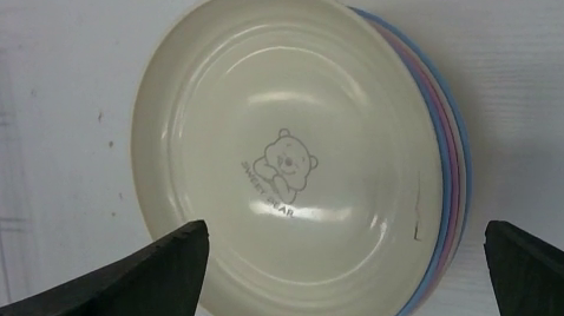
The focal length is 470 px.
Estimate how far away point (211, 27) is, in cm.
25.1
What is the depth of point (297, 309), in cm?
27.1
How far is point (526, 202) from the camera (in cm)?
28.2
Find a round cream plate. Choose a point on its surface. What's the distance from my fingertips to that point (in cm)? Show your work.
Where the fingertips would meet: pixel (344, 233), depth ≈ 14.9 cm
Round cream plate: pixel (303, 262), depth ≈ 26.9 cm
Ahead = object depth − fingertip depth = 26.9 − 14.9 = 12.0 cm
Right of the fingertips ≈ -2.5 cm
Down from the fingertips ≈ 3.6 cm
Total distance = √(ahead² + right² + down²) = √(12.0² + (-2.5)² + 3.6²) = 12.8 cm
